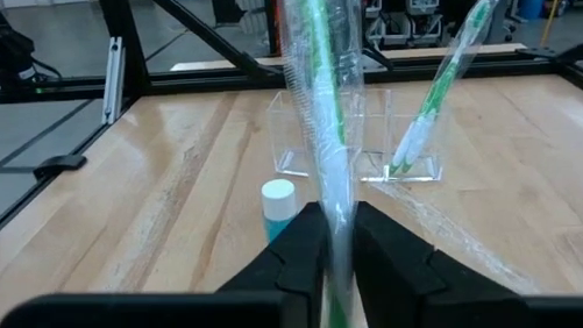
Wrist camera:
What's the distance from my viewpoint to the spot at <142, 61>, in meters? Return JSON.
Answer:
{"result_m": 0.64}
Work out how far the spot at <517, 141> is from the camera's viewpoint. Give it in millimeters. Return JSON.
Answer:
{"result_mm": 441}
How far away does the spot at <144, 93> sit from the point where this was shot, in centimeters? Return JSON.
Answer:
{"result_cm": 67}
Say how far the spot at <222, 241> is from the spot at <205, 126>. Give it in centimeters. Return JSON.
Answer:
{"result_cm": 25}
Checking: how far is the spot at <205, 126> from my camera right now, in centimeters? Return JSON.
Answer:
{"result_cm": 54}
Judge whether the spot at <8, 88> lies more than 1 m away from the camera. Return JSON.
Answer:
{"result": false}
